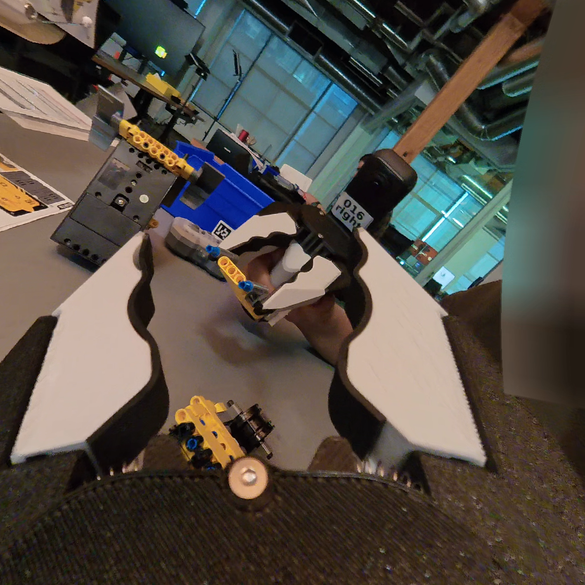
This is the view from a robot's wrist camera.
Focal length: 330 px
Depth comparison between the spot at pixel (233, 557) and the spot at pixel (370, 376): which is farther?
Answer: the spot at pixel (370, 376)
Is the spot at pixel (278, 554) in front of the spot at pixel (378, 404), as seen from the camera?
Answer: yep
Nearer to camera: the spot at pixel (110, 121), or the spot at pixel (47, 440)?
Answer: the spot at pixel (47, 440)
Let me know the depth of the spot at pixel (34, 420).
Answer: roughly 6.1 centimetres
